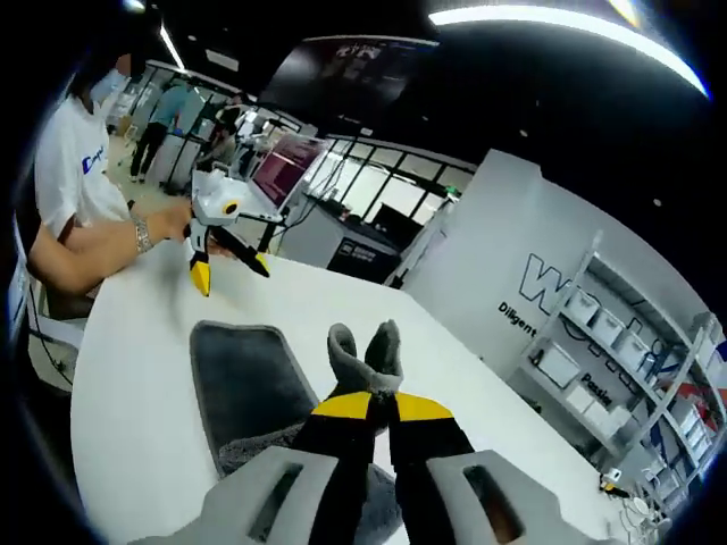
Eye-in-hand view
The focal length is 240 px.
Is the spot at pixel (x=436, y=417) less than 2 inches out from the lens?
no
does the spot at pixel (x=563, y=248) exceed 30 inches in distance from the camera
yes
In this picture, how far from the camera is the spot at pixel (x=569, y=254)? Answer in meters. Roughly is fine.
1.94 meters
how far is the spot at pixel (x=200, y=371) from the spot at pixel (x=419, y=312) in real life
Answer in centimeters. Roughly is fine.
94 centimeters
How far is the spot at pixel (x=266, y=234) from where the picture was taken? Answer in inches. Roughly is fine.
31 inches
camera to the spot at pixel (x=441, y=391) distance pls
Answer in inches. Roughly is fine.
22 inches
